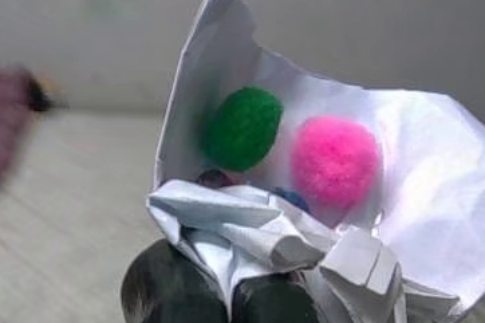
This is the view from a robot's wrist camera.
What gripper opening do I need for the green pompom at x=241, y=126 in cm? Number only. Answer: 1.6
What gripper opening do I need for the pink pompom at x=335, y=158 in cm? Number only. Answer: 2.2
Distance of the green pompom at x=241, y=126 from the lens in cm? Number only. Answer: 12.2
